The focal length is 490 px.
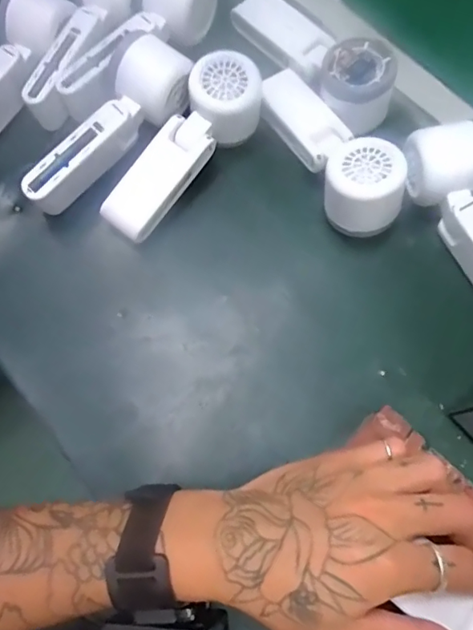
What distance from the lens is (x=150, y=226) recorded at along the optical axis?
38.7cm

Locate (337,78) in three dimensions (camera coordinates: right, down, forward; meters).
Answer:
(0.079, -0.185, 0.384)

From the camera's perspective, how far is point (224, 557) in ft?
0.834

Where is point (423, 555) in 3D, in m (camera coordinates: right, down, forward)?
(0.091, 0.116, 0.237)

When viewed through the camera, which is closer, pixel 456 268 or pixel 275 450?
pixel 275 450

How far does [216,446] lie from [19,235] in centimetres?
22.8

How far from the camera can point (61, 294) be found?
0.379m

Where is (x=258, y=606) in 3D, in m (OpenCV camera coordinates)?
(0.011, 0.147, 0.247)

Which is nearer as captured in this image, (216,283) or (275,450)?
(275,450)

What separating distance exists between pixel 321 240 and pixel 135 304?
6.22 inches

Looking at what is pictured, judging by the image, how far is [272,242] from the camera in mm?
401

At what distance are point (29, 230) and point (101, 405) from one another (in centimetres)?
15.5

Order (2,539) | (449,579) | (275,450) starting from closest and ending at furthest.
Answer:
(449,579) < (2,539) < (275,450)

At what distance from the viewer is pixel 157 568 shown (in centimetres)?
25.5

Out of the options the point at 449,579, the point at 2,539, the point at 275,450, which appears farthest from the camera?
the point at 275,450

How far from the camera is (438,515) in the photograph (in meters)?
0.250

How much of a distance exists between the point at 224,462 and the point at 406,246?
0.718 feet

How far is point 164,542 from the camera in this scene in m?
0.262

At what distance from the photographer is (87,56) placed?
399 millimetres

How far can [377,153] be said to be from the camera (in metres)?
0.356

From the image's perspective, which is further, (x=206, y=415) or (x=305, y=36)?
(x=305, y=36)

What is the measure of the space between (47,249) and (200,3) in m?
0.247

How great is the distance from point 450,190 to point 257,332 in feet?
0.583
